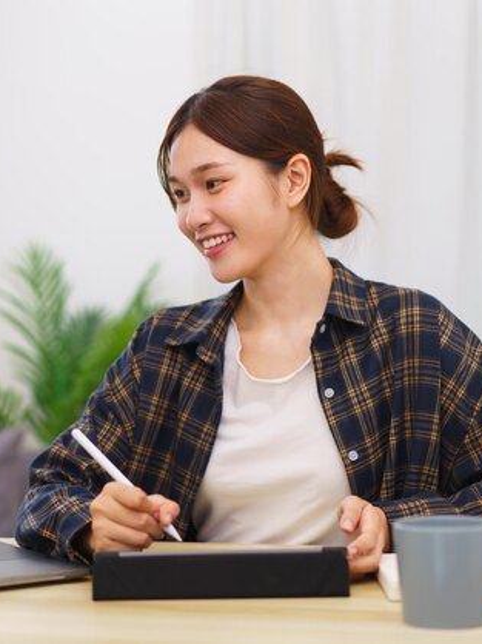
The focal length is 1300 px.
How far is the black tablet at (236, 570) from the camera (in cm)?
135.2
